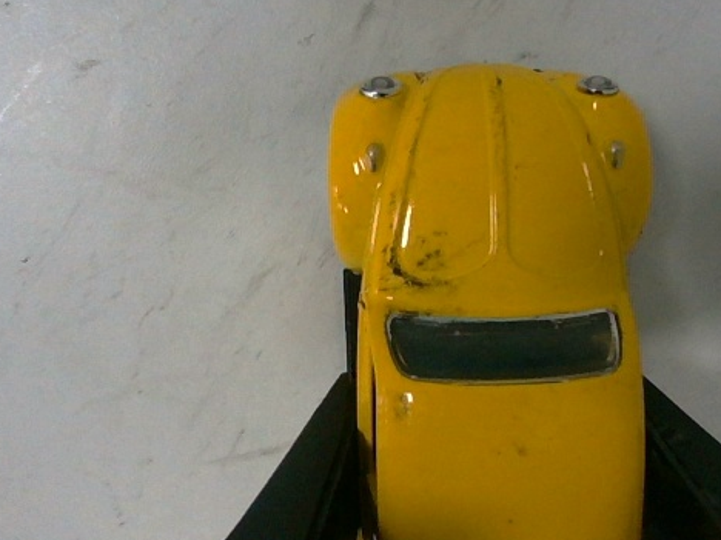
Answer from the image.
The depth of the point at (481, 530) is 7.3 cm.
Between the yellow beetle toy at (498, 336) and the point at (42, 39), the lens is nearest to the yellow beetle toy at (498, 336).
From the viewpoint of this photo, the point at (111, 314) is 11.0 cm away.
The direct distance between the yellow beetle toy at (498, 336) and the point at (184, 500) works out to 7.4 cm.
